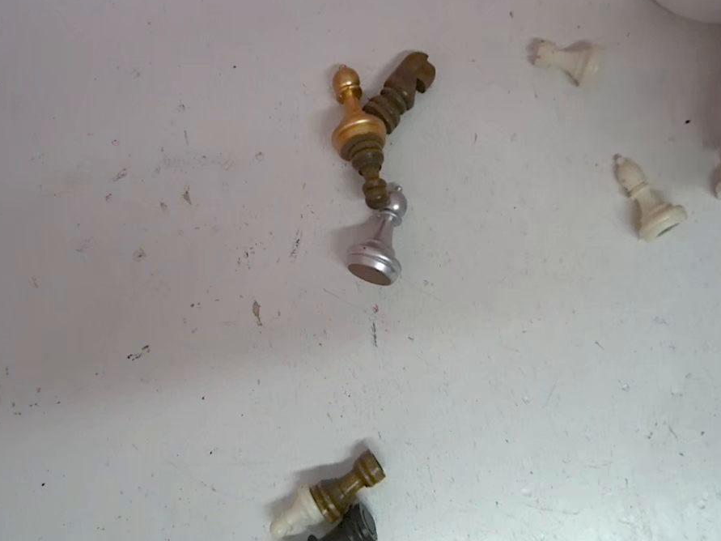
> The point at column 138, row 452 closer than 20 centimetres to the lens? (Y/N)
N
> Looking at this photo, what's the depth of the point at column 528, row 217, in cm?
Roughly 25.2 centimetres from the viewpoint.
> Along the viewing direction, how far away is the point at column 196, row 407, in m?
The point at column 196, row 407 sits about 0.251 metres away.
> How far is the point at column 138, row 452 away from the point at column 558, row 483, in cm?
I get 19.2 centimetres.
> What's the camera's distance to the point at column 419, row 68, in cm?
25.1 centimetres from the camera.
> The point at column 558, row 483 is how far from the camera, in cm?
The point at column 558, row 483 sits about 23.9 centimetres away.
